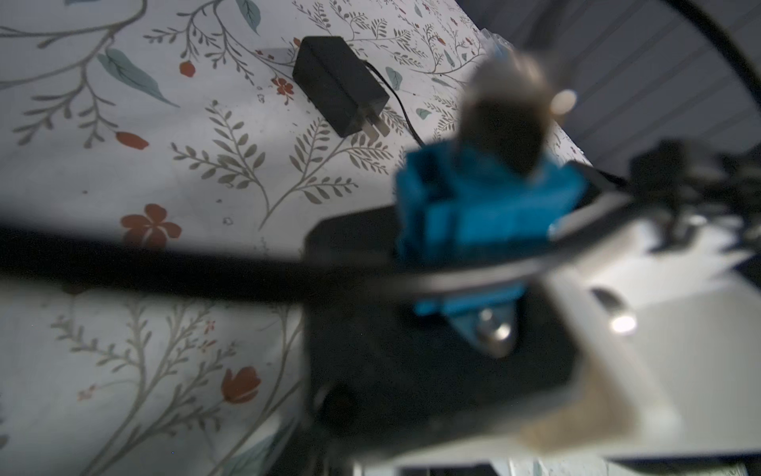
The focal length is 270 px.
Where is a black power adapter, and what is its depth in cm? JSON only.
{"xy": [340, 96], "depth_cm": 15.4}
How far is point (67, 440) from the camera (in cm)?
6.7
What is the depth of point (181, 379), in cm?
8.2
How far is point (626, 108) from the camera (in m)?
0.476
